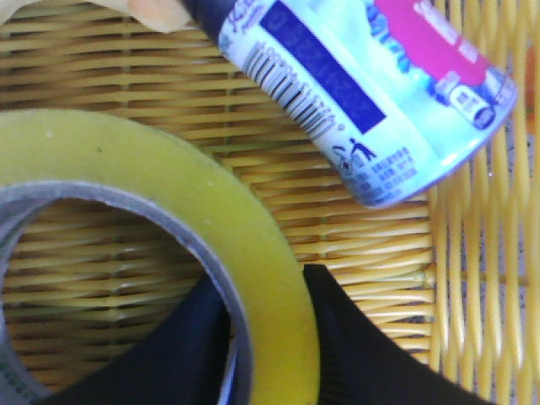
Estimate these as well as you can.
Operator: What depth would a depth sensor at the camera report for the printed bottle near 364,101?
Robot: 3.7 in.
Operator: Less than 7 in from the camera: is that where the tape near 211,195 is?
Robot: Yes.
Operator: Is the camera more than 9 in away from point 301,83?
Robot: No.
